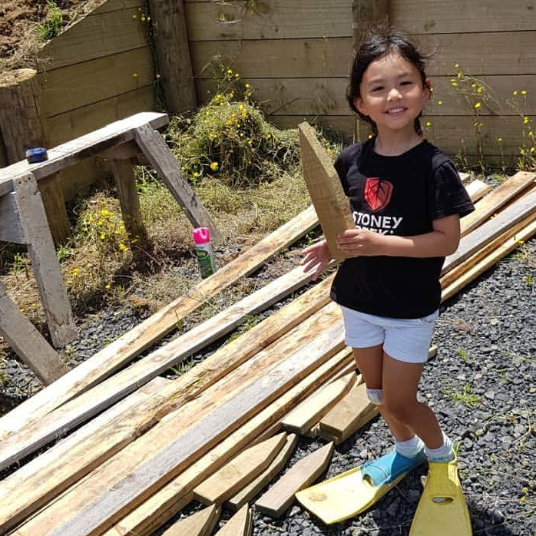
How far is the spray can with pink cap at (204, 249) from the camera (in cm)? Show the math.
Edge pixels: (199, 226), (208, 277)
Real size ≈ 33.9 cm
Size in the image = sqrt((208 - 199)^2 + (277 - 226)^2) = 52 px
Focal length ≈ 820 px
Distance from the camera = focal length * real size / size in the image = 820 * 33.9 / 52 = 534.6 cm
